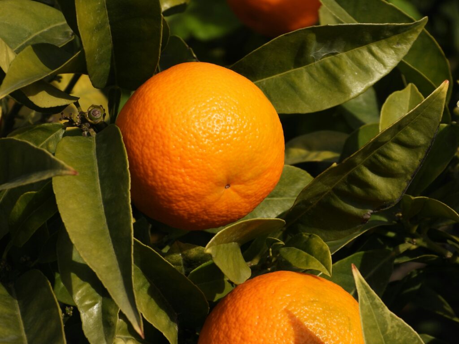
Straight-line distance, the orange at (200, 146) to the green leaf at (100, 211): 2.0in.
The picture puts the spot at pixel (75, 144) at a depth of 14.8in.
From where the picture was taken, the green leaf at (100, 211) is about 13.6in away.
